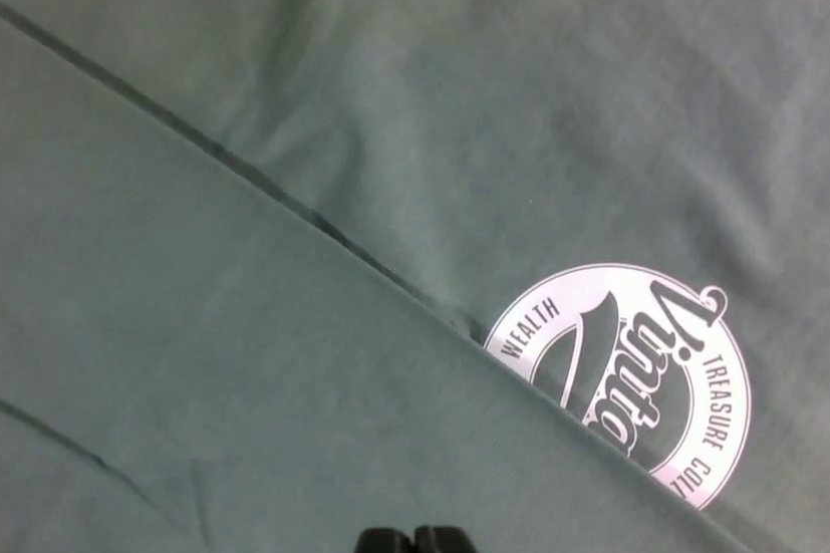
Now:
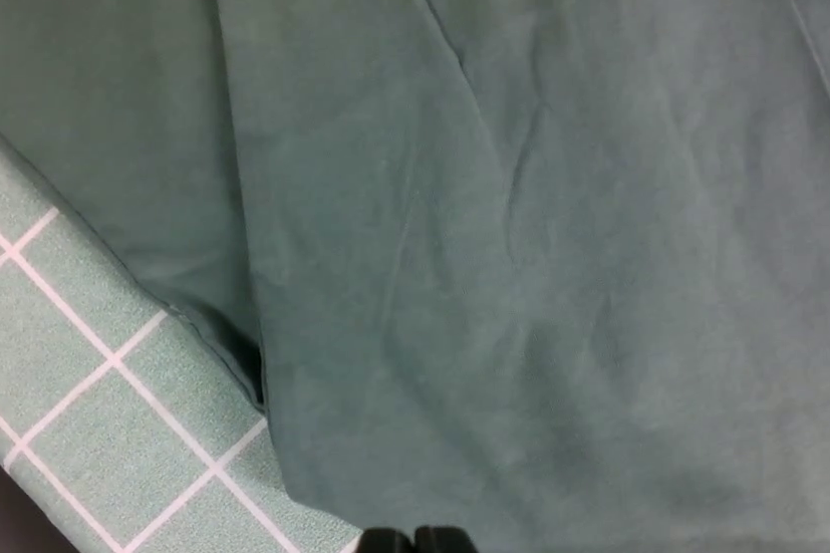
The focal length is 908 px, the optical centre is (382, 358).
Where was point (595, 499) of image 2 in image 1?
hidden
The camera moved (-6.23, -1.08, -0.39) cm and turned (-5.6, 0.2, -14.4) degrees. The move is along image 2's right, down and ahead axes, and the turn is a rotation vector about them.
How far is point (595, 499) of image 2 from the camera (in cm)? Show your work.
In image 1: hidden, so can't triangulate
Depth by eye ~ 28.3 cm
